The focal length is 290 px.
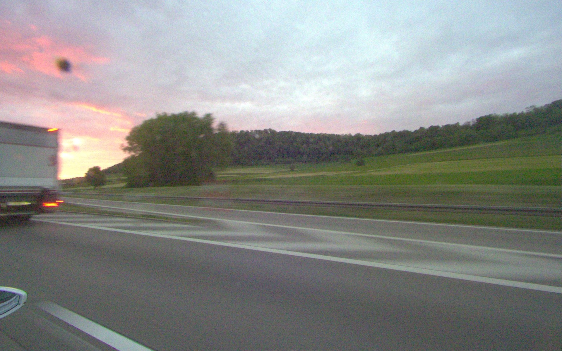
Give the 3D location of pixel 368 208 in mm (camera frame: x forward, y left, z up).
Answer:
(14645, -4422, -1365)

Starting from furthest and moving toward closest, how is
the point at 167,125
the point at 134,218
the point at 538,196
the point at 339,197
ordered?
the point at 167,125, the point at 339,197, the point at 538,196, the point at 134,218

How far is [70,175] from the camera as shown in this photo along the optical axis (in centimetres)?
1131

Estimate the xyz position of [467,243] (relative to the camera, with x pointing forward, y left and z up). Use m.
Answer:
(7.52, -4.88, -1.58)

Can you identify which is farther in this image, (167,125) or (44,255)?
(167,125)

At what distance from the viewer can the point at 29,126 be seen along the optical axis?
10415mm

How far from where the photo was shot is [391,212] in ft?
56.5

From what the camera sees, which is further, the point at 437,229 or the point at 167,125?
the point at 167,125

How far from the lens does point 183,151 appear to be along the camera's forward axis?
2589 inches

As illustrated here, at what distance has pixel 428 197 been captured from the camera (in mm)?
17304

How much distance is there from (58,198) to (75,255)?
6.45 metres

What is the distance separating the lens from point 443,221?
12.7m

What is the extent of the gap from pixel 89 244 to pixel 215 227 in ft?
13.6

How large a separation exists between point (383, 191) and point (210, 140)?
201 feet

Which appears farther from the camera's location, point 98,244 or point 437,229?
point 437,229

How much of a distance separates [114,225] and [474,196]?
1795 centimetres

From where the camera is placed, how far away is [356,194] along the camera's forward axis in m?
20.7

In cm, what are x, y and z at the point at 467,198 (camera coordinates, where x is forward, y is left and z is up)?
(1603, -1038, -95)

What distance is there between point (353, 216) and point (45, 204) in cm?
1415

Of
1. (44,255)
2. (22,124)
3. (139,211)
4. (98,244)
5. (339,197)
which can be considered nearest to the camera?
(44,255)

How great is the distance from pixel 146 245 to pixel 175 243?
0.71 metres

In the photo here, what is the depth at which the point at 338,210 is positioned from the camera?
19.4 metres

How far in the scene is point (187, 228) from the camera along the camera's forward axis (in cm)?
1053
